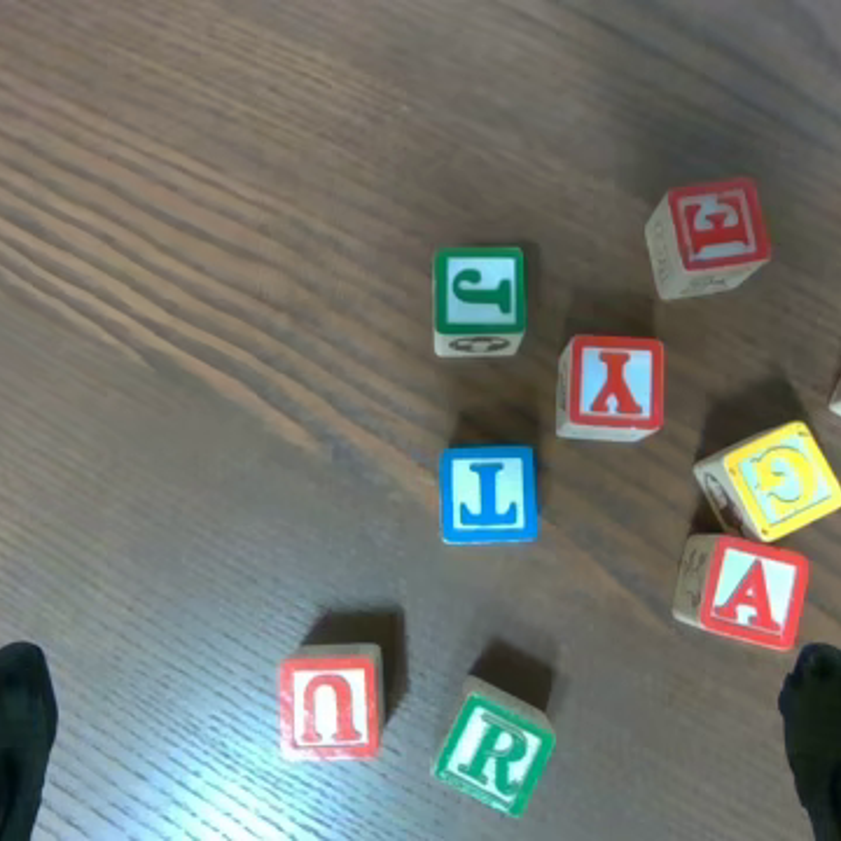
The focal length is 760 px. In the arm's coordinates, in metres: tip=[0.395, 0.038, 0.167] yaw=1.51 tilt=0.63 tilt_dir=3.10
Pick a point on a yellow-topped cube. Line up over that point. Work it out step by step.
Yellow-topped cube: at (767, 480)
Going straight down, the gripper lands at: (415, 603)
Gap right in the picture ~ 0.111 m
Gap up in the picture ~ 0.041 m
Picture right, in the arm's axes = (cos(yaw), sin(yaw)) = (cos(1.51), sin(1.51)) = (0.061, 0.998)
Picture up, in the arm's axes = (-sin(yaw), cos(yaw)) = (-0.998, 0.061)
Move = gap right * picture right + gap up * picture up = 0.111 * (0.061, 0.998) + 0.041 * (-0.998, 0.061) = (-0.034, 0.113) m
Goal = tip + move = (0.395, 0.038) + (-0.034, 0.113) = (0.361, 0.151) m
Length of the move = sqrt((-0.034)**2 + 0.113**2) = 0.118 m
Already lined up (within 0.02 m)? 0.118 >= 0.02, so no
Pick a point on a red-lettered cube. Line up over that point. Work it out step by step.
Red-lettered cube: at (610, 370)
Going straight down, the gripper lands at: (415, 603)
Gap right in the picture ~ 0.063 m
Gap up in the picture ~ 0.076 m
Picture right, in the arm's axes = (cos(yaw), sin(yaw)) = (cos(1.51), sin(1.51)) = (0.061, 0.998)
Picture up, in the arm's axes = (-sin(yaw), cos(yaw)) = (-0.998, 0.061)
Move = gap right * picture right + gap up * picture up = 0.063 * (0.061, 0.998) + 0.076 * (-0.998, 0.061) = (-0.072, 0.068) m
Goal = tip + move = (0.395, 0.038) + (-0.072, 0.068) = (0.323, 0.106) m
Length of the move = sqrt((-0.072)**2 + 0.068**2) = 0.099 m
Already lined up (within 0.02 m)? 0.099 >= 0.02, so no
